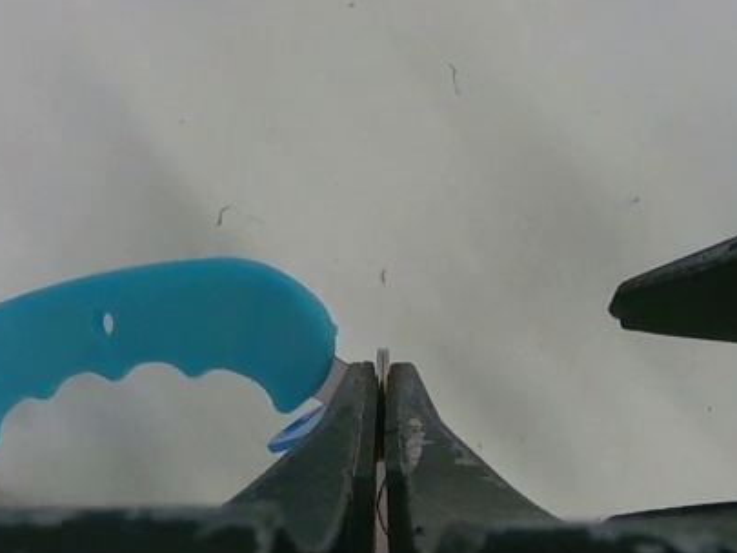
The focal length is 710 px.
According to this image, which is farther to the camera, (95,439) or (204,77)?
(204,77)

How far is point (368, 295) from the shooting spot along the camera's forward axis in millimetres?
285

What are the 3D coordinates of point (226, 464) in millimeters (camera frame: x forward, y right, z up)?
(246, -49, -65)

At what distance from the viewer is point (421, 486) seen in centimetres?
8.4

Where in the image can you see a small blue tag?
(297, 432)

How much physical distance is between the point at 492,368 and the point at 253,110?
0.475 ft

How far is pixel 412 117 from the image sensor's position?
320 mm

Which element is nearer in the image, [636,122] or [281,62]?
[281,62]

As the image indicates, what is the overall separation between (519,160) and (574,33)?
3.69 inches

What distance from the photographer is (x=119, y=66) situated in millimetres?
277

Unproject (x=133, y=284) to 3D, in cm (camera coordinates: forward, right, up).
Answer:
(15.7, -5.1, -0.2)

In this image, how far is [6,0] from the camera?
0.882ft

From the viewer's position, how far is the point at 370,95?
0.32m

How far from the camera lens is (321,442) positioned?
9.9cm

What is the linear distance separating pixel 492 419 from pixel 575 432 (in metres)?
0.04

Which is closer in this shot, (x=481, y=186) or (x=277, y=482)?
(x=277, y=482)

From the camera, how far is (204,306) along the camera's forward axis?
6.17 inches

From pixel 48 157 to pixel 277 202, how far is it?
0.275ft
